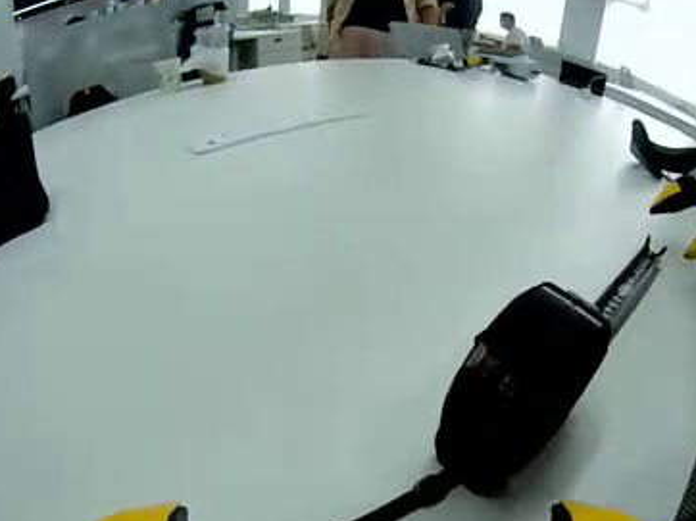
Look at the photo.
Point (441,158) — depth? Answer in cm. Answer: 50.2 centimetres.
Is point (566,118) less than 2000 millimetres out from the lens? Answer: Yes.
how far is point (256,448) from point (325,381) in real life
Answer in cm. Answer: 5.5 centimetres.
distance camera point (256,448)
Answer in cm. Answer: 17.9 centimetres.
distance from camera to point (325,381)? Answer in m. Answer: 0.215 metres.
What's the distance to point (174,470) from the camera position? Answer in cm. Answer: 16.5 centimetres.
